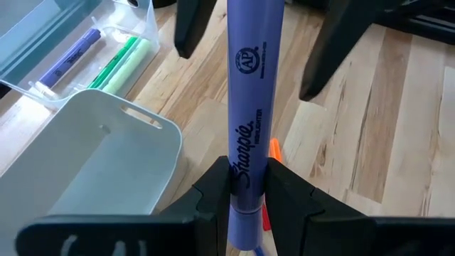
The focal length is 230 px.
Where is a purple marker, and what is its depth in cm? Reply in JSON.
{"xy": [54, 74], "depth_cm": 35.6}
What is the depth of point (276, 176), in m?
0.084
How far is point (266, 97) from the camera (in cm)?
8.8
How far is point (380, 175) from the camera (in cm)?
31.5
